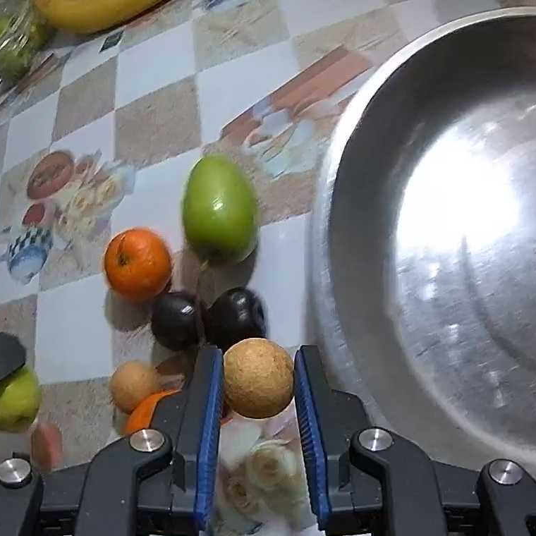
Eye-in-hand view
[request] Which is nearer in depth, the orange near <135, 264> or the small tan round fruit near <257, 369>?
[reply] the small tan round fruit
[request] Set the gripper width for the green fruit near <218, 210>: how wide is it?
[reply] 3.3cm
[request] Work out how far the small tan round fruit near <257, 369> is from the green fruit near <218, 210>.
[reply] 8.3cm
